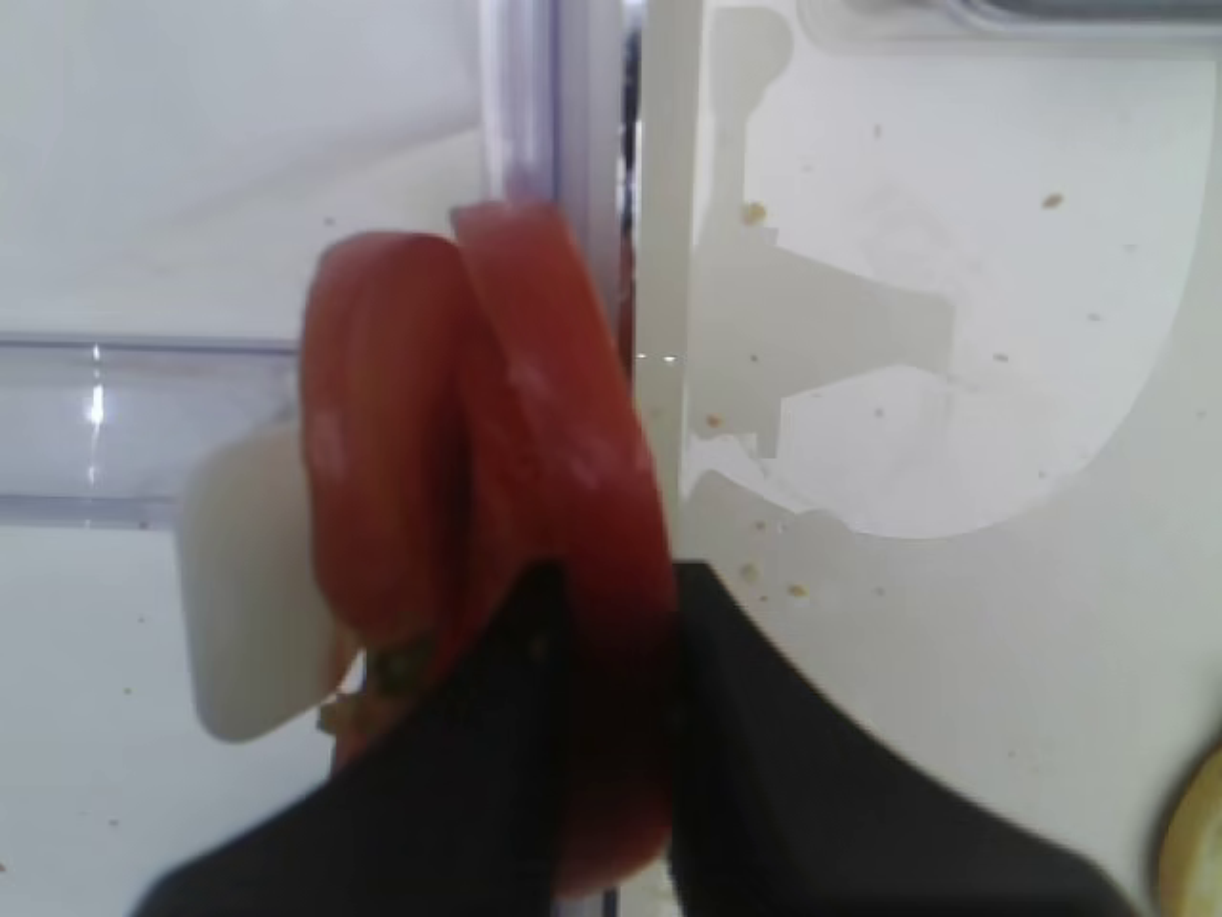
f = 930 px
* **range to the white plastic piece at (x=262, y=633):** 0.11 m
